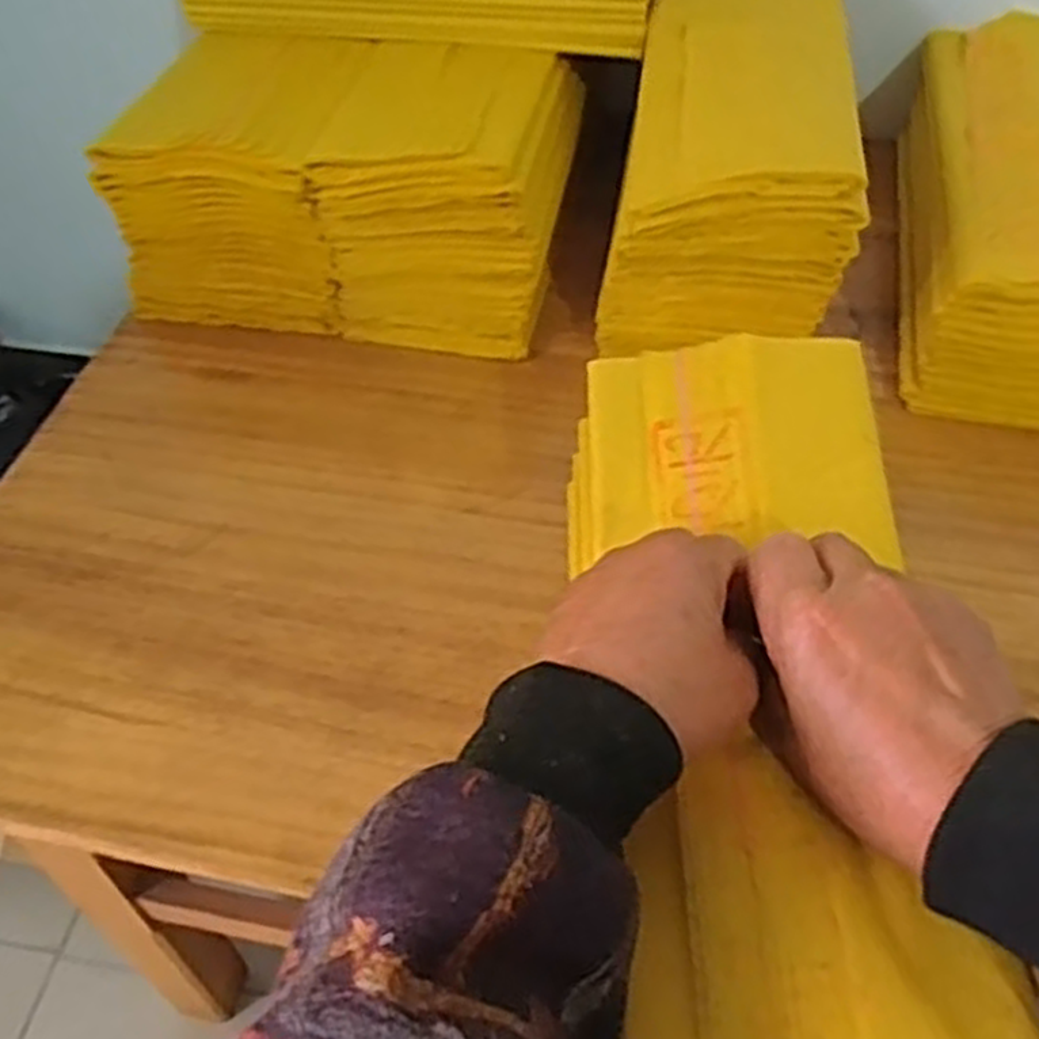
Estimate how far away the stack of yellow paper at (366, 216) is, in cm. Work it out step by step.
Edge pixels: (87, 154), (561, 207)
Physical span ≈ 30.8 cm
Span in pixels = sqrt((561 - 87)^2 + (207 - 154)^2) = 477 px
Focal length ≈ 1020 px
Depth = focal length * physical span / span in pixels = 1020 * 30.8 / 477 = 65.9 cm
